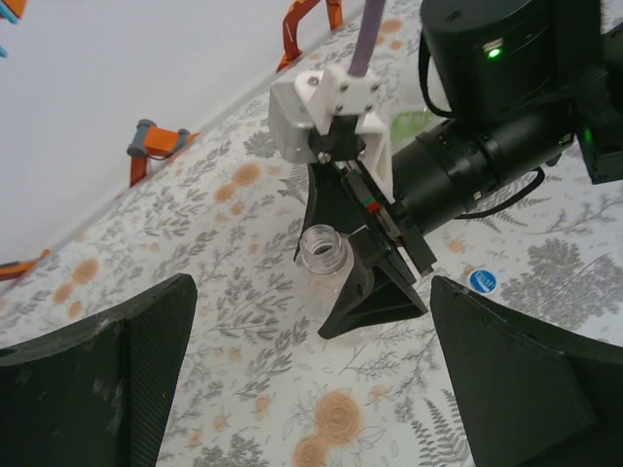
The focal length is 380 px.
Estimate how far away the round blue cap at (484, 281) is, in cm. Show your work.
Actual size ≈ 2.5 cm
Edge pixels: (469, 281), (496, 281)
Size in pixels = 496 − 469 = 27 px
Depth = focal length × actual size ÷ size in pixels = 380 × 2.5 ÷ 27 = 35.2 cm
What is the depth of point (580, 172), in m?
0.419
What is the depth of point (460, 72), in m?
0.181
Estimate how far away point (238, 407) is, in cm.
38.7
